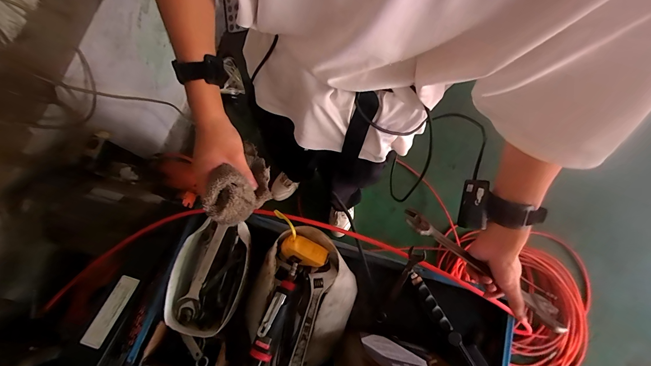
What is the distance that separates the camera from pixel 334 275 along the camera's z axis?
60.3 cm

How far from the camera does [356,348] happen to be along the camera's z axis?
49.8 centimetres

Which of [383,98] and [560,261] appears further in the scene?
[560,261]

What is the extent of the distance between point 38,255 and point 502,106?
1265 mm

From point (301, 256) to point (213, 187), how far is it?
0.914 ft

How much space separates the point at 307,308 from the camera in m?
0.565

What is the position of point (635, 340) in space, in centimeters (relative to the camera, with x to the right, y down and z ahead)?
(130.2, 66.2, 121.3)

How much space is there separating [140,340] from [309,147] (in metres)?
0.503

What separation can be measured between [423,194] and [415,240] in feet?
0.717

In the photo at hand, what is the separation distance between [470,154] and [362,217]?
0.553 m

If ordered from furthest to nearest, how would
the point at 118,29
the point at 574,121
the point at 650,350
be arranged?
the point at 650,350
the point at 118,29
the point at 574,121

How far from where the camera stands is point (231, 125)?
0.396m

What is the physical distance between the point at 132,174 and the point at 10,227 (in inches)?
15.42

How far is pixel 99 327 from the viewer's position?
1.846 feet

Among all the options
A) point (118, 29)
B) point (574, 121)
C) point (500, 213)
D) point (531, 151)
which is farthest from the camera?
point (118, 29)

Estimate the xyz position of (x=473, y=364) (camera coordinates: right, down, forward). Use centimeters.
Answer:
(27.0, 33.1, 52.6)

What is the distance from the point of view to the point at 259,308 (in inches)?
21.71

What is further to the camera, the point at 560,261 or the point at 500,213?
the point at 560,261

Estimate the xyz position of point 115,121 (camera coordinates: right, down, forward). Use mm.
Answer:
(-747, -221, 1028)

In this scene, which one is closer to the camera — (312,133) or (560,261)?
(312,133)

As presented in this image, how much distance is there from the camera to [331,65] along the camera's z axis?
13.92 inches

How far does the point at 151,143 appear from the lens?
1.269m

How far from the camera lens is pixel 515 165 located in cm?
40.0
